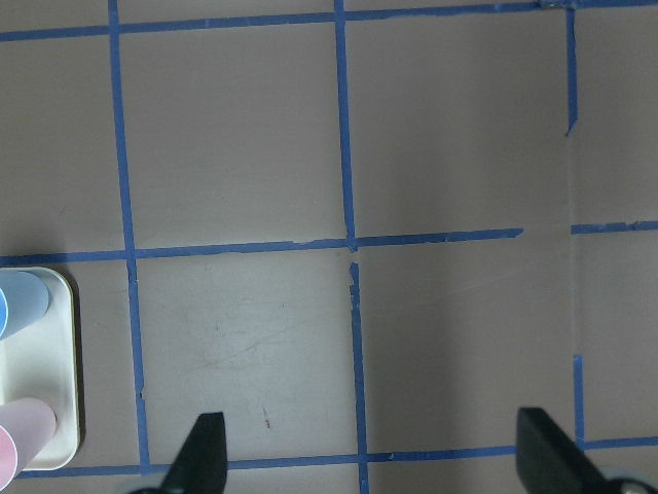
Should the end effector go left or right so it's aligned with the light blue cup?
[1] right [2] left
2
I need the approach-axis distance from the fingertips to the light blue cup.
[1] 0.140 m [2] 0.207 m [3] 0.306 m
3
